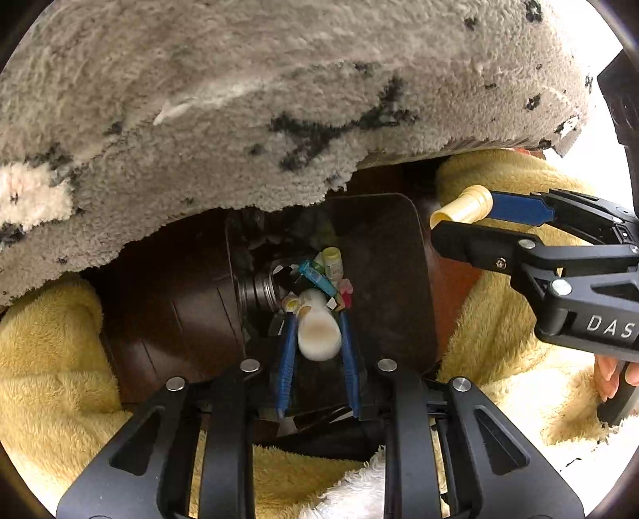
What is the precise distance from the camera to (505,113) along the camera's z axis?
14.5cm

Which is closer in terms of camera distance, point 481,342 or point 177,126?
point 177,126

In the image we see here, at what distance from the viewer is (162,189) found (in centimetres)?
10.7

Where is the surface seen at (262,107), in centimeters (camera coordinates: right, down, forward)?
(-2.4, -6.2, 8.7)

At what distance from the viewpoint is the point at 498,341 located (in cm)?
19.3

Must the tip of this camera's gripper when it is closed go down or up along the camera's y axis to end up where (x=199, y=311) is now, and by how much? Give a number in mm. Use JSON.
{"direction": "down", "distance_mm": 60}

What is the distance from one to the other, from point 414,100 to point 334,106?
5.1 cm

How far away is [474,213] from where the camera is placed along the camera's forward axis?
11.1 centimetres

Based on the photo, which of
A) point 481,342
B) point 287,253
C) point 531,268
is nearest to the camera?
point 531,268

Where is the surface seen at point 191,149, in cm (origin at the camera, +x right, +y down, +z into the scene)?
(-5.7, -4.7, 9.0)

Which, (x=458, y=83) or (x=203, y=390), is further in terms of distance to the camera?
(x=458, y=83)

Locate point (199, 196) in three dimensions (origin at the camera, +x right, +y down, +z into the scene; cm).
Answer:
(-7.3, -3.7, 13.3)

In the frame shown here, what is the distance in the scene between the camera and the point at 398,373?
72mm

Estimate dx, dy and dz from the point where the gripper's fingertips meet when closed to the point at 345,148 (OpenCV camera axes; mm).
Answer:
(16, -102, 11)

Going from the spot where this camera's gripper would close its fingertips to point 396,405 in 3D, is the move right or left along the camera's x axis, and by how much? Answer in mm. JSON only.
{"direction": "right", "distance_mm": 22}

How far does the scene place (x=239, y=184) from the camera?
0.14 metres

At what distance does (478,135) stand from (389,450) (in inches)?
9.98

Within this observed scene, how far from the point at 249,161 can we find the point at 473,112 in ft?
0.55

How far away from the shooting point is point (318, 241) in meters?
0.42

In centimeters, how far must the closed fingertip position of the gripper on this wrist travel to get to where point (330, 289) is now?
28.2

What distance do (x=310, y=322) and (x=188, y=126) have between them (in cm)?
10.1

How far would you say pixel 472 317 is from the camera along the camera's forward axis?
243 millimetres

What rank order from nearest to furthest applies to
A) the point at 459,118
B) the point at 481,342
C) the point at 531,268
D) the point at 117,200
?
the point at 531,268, the point at 117,200, the point at 459,118, the point at 481,342

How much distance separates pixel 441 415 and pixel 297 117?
0.436 ft

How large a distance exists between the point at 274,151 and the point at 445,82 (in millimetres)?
106

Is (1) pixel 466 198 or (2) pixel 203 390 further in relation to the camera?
(1) pixel 466 198

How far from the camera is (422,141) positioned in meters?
0.16
